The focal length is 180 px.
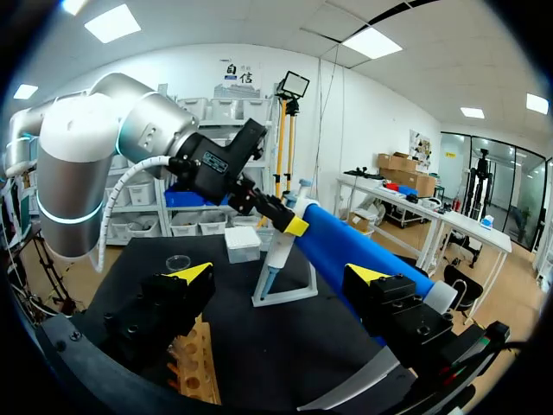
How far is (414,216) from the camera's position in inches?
103.90

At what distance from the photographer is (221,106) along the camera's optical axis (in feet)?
5.074

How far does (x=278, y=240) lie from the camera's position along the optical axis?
0.273m

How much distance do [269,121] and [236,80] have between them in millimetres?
901

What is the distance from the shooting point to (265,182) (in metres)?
2.294

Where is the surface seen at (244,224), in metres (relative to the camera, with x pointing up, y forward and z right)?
(-0.238, 1.919, -0.386)

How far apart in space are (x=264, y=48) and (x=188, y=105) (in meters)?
1.457

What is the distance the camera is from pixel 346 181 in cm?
226.7

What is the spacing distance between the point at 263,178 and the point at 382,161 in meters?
2.070

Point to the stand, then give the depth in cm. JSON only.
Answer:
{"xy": [281, 290], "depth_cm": 44.0}

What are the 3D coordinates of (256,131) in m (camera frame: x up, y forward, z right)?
(0.080, 0.197, -0.027)

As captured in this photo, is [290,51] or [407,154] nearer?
[290,51]

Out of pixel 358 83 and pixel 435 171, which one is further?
pixel 435 171

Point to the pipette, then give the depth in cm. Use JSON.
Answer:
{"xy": [279, 252], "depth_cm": 27.5}

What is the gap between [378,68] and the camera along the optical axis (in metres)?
2.035

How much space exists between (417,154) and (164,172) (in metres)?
4.745

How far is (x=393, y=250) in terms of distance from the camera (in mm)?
1968

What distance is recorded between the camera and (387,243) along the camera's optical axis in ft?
7.018

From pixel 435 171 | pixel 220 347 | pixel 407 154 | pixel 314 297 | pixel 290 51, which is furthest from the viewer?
pixel 435 171
